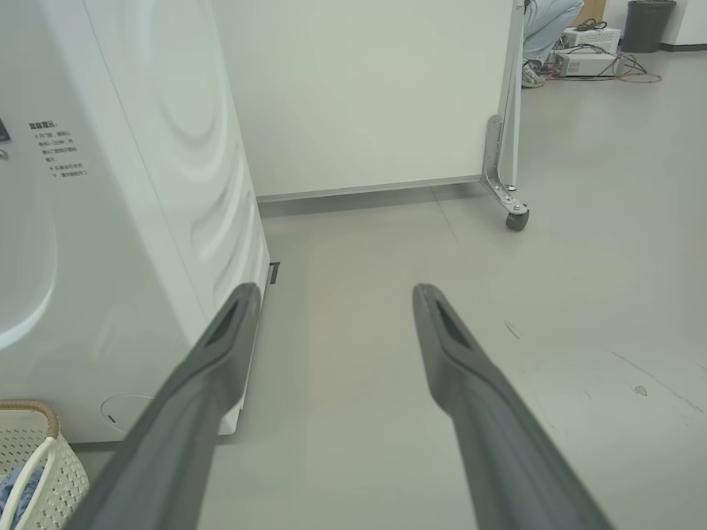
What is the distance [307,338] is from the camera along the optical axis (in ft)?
2.274

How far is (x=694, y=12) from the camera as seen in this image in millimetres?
2331

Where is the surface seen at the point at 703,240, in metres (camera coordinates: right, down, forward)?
(0.747, -0.053, 0.865)

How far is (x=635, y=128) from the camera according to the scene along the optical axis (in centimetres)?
143.9

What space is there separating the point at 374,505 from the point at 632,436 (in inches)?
13.77

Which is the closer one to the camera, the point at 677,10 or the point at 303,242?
the point at 303,242

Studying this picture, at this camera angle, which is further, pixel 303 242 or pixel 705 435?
pixel 303 242

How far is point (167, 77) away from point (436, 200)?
807mm

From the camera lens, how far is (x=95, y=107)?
0.279 meters

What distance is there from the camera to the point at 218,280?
0.511m

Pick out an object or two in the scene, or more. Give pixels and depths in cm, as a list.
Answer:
- wheeled partition (370,78): 86.9 cm

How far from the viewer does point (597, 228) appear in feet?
3.039

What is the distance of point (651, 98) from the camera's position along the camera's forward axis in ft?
5.663

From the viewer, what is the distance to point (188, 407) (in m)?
0.066

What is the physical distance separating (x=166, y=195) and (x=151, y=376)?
21.1cm

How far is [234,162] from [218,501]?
0.520 m

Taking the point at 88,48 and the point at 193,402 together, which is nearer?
the point at 193,402

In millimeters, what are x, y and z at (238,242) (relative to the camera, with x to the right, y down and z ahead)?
(-193, -39, 630)
